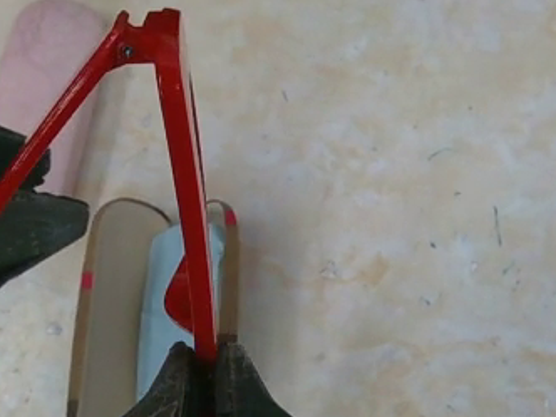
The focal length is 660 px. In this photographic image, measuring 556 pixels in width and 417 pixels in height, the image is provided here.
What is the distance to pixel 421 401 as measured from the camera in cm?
36.4

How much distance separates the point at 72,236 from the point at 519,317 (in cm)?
28.0

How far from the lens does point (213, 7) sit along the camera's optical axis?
0.454 meters

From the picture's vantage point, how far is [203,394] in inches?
4.20

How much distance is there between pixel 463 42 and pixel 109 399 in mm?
307

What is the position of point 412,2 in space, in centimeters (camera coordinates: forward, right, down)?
(44.5, 8.7, -13.3)

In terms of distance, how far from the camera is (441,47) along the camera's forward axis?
43.3cm

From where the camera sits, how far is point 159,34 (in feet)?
0.345

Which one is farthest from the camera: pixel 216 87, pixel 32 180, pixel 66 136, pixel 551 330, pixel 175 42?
pixel 216 87

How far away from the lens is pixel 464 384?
36.5 cm

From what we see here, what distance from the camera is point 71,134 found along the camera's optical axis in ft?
1.312

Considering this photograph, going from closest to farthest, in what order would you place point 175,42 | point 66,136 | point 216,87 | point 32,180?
1. point 175,42
2. point 32,180
3. point 66,136
4. point 216,87

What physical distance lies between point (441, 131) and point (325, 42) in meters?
0.095

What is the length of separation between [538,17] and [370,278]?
0.200m

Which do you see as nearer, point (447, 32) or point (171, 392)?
point (171, 392)

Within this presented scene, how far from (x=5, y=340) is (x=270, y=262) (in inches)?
6.72

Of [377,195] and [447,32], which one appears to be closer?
[377,195]

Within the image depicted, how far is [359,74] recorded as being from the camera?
1.413ft

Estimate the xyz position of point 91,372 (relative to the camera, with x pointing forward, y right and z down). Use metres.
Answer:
(0.332, -0.098, 0.086)

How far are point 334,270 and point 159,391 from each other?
28.9cm

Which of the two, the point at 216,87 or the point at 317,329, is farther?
the point at 216,87

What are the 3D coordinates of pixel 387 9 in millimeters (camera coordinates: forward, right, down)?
(444, 70, -129)

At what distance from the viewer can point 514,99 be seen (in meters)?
0.418
